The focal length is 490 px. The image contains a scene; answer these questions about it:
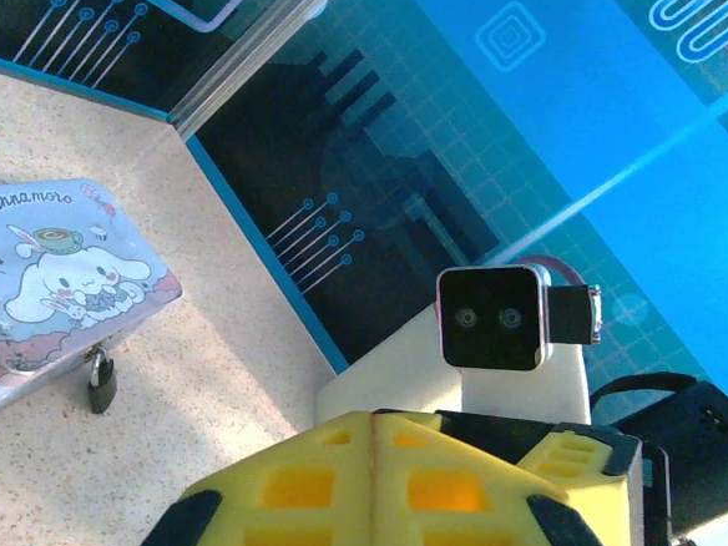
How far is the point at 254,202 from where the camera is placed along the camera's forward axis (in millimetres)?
817

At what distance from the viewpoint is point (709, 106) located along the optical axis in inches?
23.51

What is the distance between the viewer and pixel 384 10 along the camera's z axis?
0.716 meters

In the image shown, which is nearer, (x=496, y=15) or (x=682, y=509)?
(x=682, y=509)

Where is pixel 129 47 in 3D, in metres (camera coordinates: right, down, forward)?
(-0.321, -0.307, 0.651)

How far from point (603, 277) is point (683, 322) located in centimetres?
11.2

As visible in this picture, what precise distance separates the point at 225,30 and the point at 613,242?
2.111 feet

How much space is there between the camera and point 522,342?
0.602 feet

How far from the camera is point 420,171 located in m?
0.719

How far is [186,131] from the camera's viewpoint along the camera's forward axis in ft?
2.680

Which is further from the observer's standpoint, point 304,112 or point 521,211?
point 304,112

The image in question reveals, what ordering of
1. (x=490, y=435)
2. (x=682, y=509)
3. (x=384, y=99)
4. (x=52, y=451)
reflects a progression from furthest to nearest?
(x=384, y=99) → (x=52, y=451) → (x=682, y=509) → (x=490, y=435)

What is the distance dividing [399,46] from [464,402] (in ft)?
2.126

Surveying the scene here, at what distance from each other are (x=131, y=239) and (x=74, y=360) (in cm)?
11.0

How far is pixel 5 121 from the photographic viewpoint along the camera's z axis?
1.578 feet

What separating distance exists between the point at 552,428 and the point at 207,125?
808mm

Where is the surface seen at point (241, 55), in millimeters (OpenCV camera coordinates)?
(-197, -348, 768)

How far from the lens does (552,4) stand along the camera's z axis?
0.643 meters

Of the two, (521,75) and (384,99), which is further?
(384,99)

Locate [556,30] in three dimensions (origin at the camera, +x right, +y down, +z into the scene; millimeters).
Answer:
(261, -328, 644)

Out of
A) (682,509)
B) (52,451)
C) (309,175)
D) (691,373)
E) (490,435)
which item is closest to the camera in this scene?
(490,435)

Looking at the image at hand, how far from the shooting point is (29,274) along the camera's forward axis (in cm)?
30.9

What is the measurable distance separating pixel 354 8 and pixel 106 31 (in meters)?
0.351
